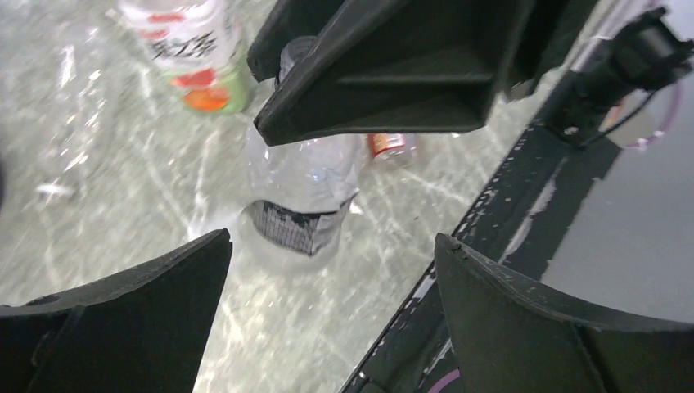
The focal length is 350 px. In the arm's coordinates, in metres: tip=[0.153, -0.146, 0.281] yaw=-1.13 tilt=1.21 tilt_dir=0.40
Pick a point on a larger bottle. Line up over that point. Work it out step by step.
Larger bottle: pixel (196, 49)
Going straight down, the gripper lands at: (314, 287)
Offset right in the picture ~ -0.121 m
Offset up in the picture ~ 0.204 m
Picture right, in the arm's axes = (cos(yaw), sin(yaw)) = (cos(-1.13), sin(-1.13)) = (0.427, -0.904)
Picture up, in the arm's axes = (-sin(yaw), cos(yaw)) = (0.904, 0.427)
Move = offset right * picture right + offset up * picture up = -0.121 * (0.427, -0.904) + 0.204 * (0.904, 0.427) = (0.133, 0.196) m
Target = tip + move = (0.153, -0.146) + (0.133, 0.196) = (0.286, 0.050) m
Distance to move = sqrt(0.133**2 + 0.196**2) = 0.237 m
Lined up already (within 0.02 m)? 0.237 >= 0.02, so no
